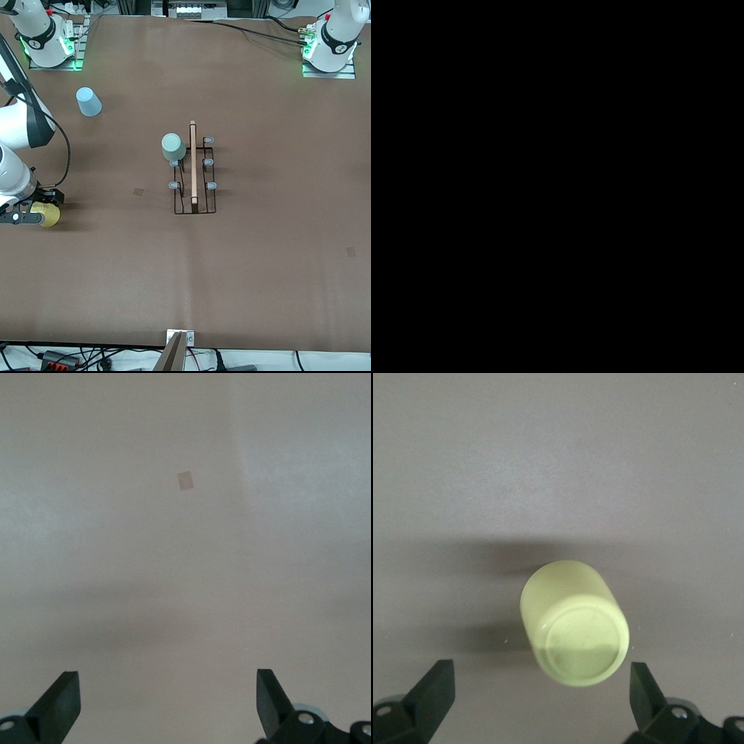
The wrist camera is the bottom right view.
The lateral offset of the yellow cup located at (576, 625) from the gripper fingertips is 17 mm to the right.
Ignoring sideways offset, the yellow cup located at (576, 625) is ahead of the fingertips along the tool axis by 9 mm.
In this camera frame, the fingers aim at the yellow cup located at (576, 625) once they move up.
